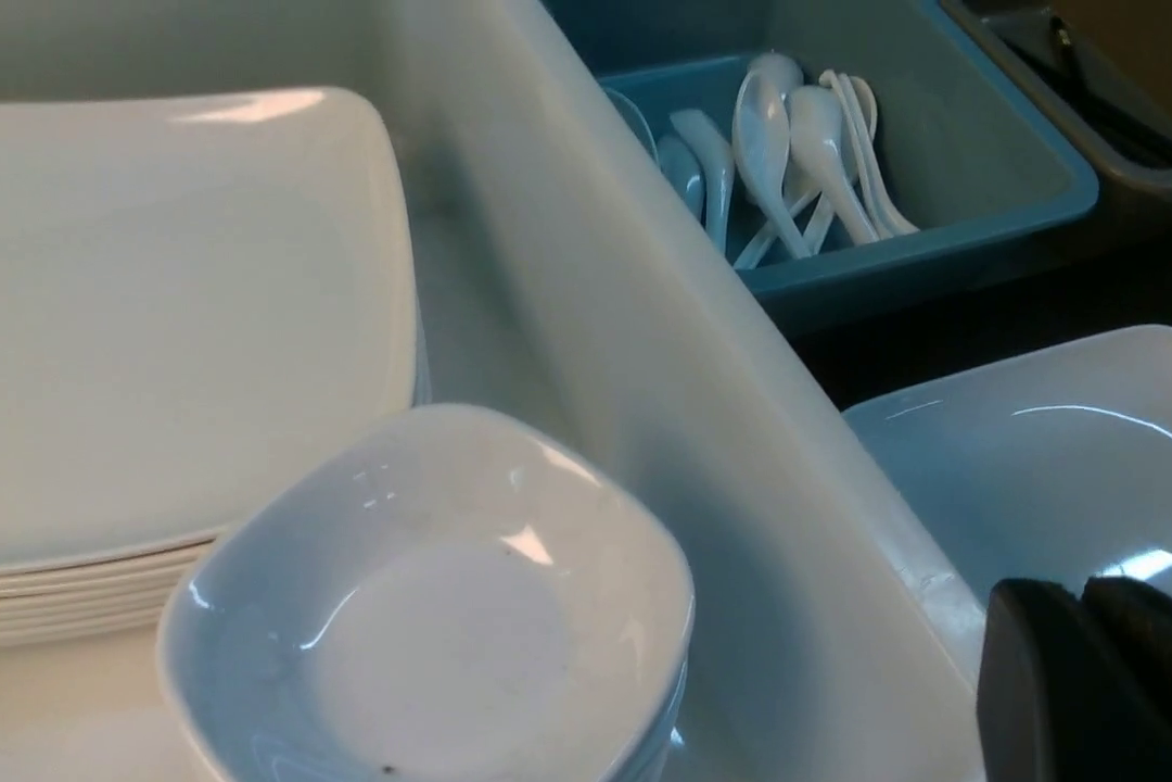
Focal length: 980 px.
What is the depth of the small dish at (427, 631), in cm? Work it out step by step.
Physical size: about 13.5 cm
Edge pixels: (174, 593), (692, 593)
Apparent size = 692 - 174 = 518 px
Distance from the camera = focal length * physical size / apparent size = 980 * 13.5 / 518 = 25.5 cm
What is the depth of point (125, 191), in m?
0.43
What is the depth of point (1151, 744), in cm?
8.6
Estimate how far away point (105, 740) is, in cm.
35.3
